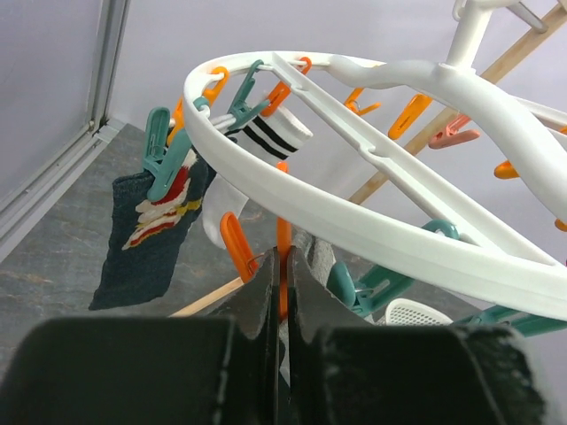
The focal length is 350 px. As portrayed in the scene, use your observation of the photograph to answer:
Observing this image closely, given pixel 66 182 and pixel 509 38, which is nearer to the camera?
pixel 509 38

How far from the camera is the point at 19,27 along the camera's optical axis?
1.336 feet

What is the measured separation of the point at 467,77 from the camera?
0.206 meters

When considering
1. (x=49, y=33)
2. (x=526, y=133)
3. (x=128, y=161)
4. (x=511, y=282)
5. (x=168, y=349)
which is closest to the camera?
(x=168, y=349)

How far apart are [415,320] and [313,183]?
383mm

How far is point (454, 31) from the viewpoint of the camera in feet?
1.766

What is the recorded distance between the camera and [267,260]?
126 millimetres

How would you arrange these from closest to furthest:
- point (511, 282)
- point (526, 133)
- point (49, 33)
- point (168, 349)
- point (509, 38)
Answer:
1. point (168, 349)
2. point (511, 282)
3. point (526, 133)
4. point (49, 33)
5. point (509, 38)

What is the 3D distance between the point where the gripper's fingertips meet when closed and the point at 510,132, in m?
0.132

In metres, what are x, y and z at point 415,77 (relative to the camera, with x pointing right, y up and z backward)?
(0.089, 0.096, -0.242)

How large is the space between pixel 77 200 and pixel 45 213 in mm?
52

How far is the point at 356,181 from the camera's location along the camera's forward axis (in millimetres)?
769

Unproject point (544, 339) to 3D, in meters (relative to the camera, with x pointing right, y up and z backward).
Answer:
(0.673, -0.331, -0.902)

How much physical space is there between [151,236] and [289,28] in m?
0.450

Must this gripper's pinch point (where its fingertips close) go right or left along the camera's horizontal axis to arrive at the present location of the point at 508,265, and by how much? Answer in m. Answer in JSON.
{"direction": "right", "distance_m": 0.073}

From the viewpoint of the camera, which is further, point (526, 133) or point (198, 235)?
point (198, 235)

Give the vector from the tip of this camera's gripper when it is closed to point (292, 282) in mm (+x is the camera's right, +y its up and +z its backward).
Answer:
(3, -2, 45)

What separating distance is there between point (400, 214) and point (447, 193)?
69.3 centimetres

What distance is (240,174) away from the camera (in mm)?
135

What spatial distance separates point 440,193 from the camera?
15.2 centimetres

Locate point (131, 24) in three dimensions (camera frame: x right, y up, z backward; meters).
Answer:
(-0.275, 0.333, -0.602)

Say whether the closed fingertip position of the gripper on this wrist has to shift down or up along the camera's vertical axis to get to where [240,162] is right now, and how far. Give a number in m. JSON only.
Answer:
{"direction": "up", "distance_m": 0.039}

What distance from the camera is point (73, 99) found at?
24.34 inches

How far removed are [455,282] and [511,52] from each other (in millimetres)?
483

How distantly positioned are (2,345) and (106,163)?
345 mm

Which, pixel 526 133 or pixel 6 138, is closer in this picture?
pixel 526 133

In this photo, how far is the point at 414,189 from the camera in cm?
15.6
